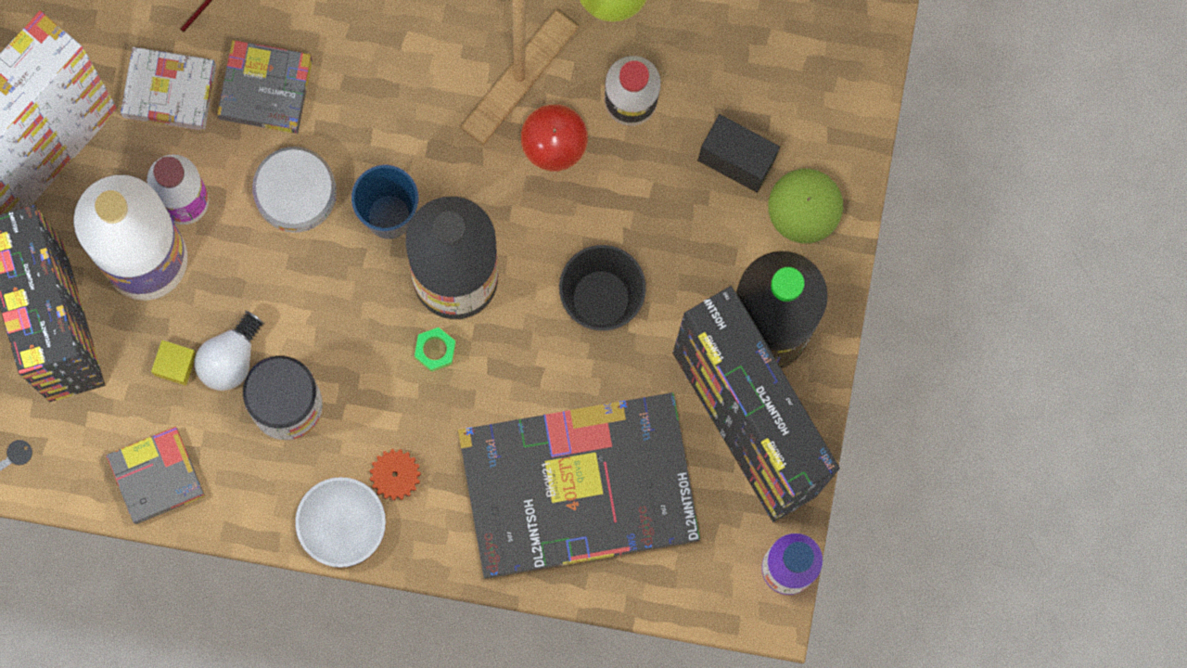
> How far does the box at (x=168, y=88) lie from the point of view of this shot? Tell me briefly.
In this image, the depth of the box at (x=168, y=88) is roughly 3.75 m.
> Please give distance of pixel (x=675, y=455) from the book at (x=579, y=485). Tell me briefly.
Pixel (x=675, y=455) and the book at (x=579, y=485) sit about 0.10 m from each other.
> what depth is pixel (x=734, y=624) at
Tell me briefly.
In camera coordinates, pixel (x=734, y=624) has a depth of 3.71 m.
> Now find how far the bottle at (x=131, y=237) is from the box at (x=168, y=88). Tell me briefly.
The real-world distance between the box at (x=168, y=88) and the bottle at (x=131, y=237) is approximately 0.31 m.
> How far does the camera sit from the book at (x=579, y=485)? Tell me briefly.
The camera sees the book at (x=579, y=485) at a depth of 3.70 m.
